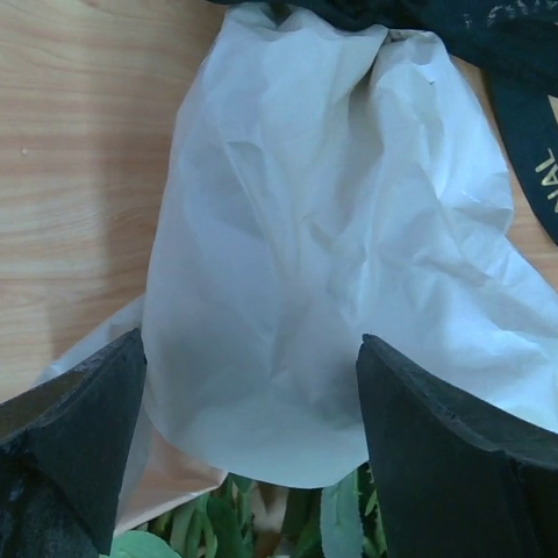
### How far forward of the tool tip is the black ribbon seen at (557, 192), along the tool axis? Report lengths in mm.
84 mm

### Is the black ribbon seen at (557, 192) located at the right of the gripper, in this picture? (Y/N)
Y

